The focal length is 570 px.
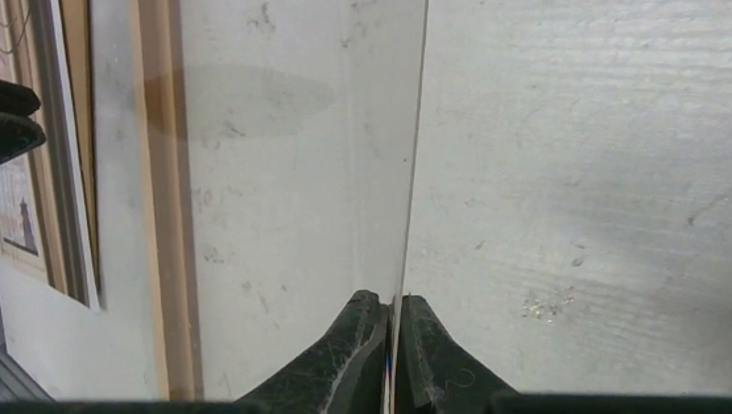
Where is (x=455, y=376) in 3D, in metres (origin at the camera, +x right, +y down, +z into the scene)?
(0.014, 0.026, 0.087)

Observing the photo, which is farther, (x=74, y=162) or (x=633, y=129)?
(x=74, y=162)

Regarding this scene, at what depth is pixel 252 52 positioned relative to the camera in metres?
0.28

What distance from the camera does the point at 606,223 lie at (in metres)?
0.17

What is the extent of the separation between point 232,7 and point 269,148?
7.2 cm

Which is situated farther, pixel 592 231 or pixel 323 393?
pixel 592 231

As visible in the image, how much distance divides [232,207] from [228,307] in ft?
0.20

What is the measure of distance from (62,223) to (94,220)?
0.06 m

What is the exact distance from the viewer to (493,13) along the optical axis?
0.614ft

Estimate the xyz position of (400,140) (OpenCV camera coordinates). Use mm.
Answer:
(14, -25, 222)

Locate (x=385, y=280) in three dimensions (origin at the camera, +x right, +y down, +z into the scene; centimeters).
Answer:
(0.9, 3.1, 23.8)

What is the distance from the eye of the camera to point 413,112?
8.48 inches

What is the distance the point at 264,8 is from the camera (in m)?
0.27

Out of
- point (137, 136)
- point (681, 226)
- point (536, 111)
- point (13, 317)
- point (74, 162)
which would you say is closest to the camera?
point (681, 226)

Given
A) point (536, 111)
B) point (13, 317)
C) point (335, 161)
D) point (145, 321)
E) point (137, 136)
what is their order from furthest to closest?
point (13, 317) > point (145, 321) > point (137, 136) > point (335, 161) > point (536, 111)

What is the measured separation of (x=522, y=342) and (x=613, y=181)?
0.06 metres

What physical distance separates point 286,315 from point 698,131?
20.5 cm

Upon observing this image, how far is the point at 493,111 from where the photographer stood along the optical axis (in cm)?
19.2

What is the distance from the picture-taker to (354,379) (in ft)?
0.28

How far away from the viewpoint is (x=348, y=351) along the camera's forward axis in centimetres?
9.9

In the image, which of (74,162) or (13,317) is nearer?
(74,162)

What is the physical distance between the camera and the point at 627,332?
168 mm

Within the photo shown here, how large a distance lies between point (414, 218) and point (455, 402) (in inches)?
5.84
